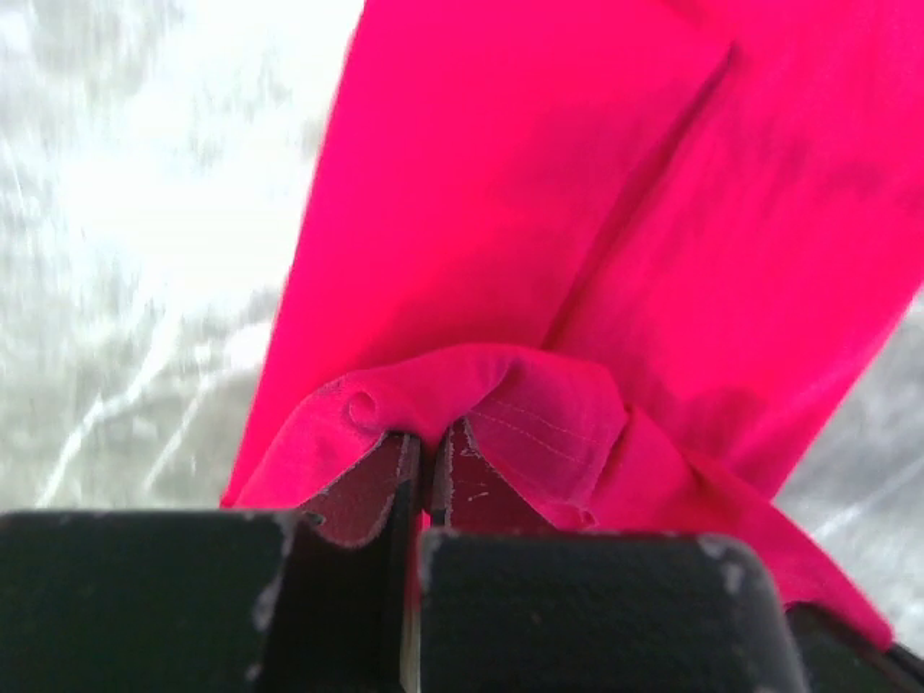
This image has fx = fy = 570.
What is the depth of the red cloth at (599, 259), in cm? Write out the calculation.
True span ≈ 21.4 cm
Edges: (311, 197), (897, 323)
Span in pixels = √((897 − 311)² + (323 − 197)²) = 599 px
Depth = focal length × true span / span in pixels = 570 × 21.4 / 599 = 20.4 cm
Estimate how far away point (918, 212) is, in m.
0.191
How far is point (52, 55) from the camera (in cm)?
15.7
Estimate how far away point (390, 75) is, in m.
0.162
